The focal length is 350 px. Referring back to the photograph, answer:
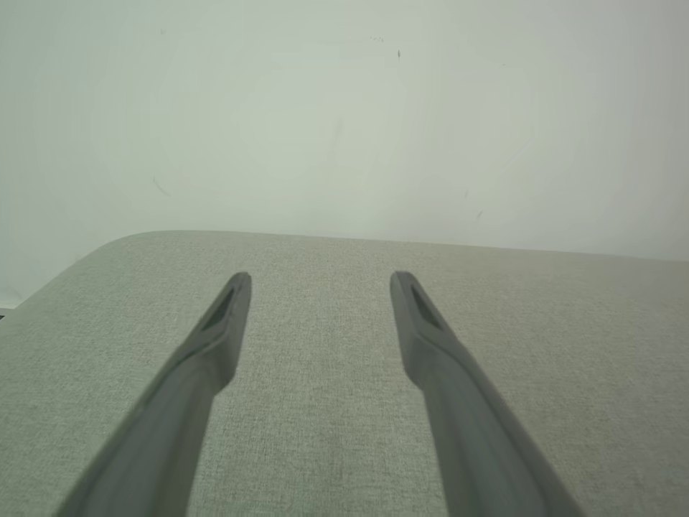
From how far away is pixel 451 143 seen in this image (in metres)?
0.601

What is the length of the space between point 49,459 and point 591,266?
0.588 m

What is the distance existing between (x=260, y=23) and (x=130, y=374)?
517 millimetres

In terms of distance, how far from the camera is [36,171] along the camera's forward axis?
587 millimetres

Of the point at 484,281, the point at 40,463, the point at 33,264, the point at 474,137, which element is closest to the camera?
the point at 40,463

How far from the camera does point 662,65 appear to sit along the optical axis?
22.16 inches

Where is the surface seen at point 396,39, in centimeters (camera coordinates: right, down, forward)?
(7.9, -33.3, 52.8)

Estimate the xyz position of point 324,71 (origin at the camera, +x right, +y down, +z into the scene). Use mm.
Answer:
(-32, -295, 542)

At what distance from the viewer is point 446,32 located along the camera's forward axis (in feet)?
1.730

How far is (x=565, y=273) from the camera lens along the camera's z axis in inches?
17.50

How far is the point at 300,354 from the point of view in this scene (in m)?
0.277

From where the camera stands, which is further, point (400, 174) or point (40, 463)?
point (400, 174)

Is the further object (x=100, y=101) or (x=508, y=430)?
(x=100, y=101)

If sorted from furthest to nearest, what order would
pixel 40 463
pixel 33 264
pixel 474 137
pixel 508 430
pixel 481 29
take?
pixel 33 264, pixel 474 137, pixel 481 29, pixel 40 463, pixel 508 430

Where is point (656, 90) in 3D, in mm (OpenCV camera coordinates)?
(509, -274, 579)

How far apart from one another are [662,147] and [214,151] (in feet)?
2.551

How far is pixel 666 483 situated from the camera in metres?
0.217

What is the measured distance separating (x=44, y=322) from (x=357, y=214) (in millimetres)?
482

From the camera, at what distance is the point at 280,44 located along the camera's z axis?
0.522 meters

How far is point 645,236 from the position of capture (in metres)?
0.692

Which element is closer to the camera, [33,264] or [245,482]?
[245,482]

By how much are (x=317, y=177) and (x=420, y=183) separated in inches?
7.20

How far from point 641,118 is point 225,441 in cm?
77.2
